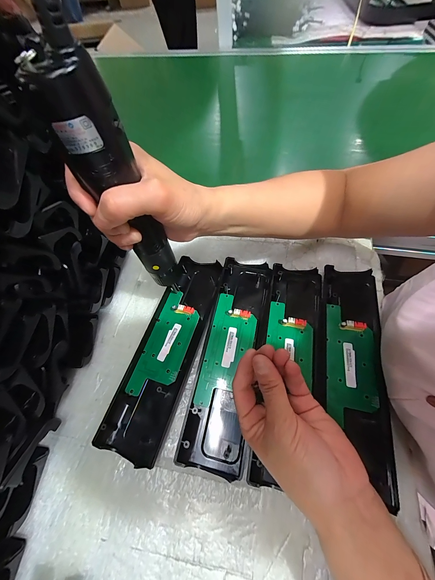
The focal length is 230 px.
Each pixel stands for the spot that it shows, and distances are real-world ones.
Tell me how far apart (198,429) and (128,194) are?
239 mm

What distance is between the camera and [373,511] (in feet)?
0.492

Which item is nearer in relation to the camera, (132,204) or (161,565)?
(132,204)

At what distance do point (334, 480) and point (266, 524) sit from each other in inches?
4.52

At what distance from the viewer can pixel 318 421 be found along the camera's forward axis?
18.7cm

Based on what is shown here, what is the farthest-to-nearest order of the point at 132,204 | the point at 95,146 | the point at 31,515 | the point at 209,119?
the point at 209,119, the point at 31,515, the point at 132,204, the point at 95,146

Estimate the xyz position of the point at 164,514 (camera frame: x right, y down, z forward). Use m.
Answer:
(-0.051, 0.217, 0.221)

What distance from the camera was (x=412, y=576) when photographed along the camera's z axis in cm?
14.0

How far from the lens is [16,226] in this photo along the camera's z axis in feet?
0.584

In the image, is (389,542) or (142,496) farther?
(142,496)

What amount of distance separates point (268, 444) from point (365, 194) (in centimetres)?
26.1

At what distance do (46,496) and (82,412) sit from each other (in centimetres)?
7.8

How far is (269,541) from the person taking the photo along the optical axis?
207mm

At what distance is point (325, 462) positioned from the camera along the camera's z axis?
0.155 meters

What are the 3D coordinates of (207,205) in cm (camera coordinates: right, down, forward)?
(-0.9, -7.3, 19.8)

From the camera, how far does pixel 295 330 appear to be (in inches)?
11.17

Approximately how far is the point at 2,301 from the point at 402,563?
34.5 cm

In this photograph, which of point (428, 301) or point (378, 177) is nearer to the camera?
point (428, 301)

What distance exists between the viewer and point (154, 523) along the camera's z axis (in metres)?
0.218

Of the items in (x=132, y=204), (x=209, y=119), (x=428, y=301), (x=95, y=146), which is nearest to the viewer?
(x=95, y=146)

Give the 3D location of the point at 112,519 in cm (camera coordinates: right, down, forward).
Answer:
(-10.2, 22.4, 22.3)

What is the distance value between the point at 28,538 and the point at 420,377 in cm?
38.0

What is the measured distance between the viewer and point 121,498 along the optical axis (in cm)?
23.0
